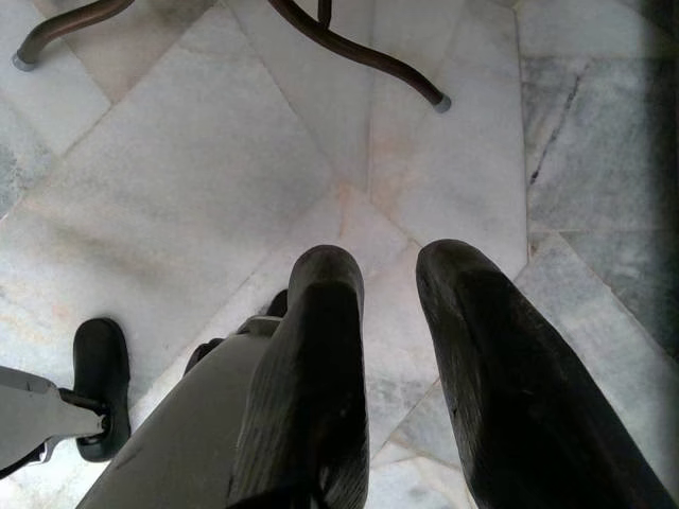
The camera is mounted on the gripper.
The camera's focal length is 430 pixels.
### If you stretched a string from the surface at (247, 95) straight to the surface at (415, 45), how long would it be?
0.280 m.

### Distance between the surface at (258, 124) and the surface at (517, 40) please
0.450 m.

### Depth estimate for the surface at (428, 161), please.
0.672 m.

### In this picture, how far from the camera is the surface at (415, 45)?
0.683 m.

